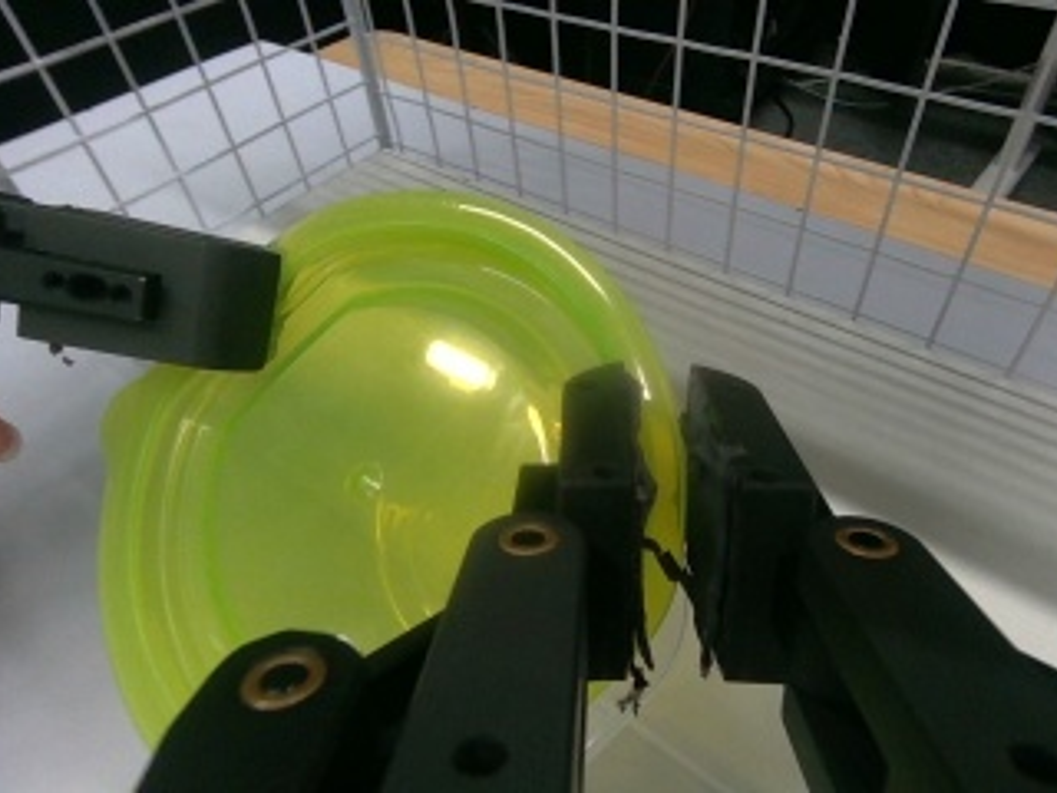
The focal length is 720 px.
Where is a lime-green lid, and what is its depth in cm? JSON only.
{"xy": [308, 474], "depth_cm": 13.2}
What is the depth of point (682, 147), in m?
0.38
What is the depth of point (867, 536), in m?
0.07
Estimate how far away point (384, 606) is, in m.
0.13
